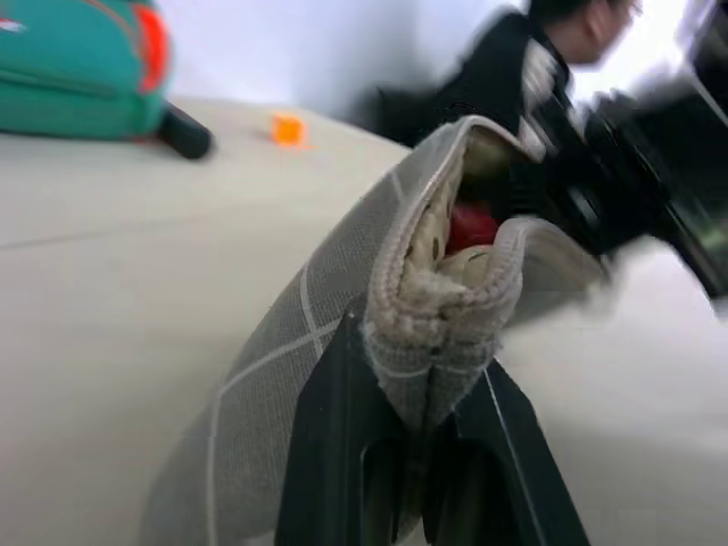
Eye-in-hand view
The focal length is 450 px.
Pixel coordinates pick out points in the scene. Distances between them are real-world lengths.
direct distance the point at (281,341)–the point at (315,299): 0.5 inches
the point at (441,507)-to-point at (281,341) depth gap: 1.7 inches
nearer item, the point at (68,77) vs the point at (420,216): The point at (420,216)
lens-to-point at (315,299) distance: 4.3 inches
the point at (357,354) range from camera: 2.7 inches
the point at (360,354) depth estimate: 2.7 inches
